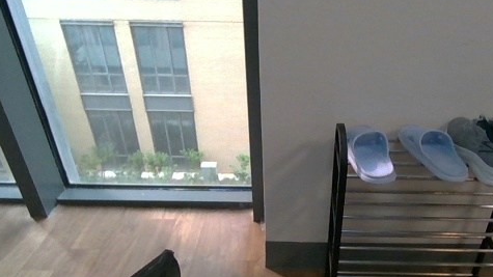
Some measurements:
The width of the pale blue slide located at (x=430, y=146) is 3.2 inches.
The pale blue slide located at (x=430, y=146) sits 35.0 inches from the camera.
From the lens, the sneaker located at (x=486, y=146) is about 32.8 inches away.
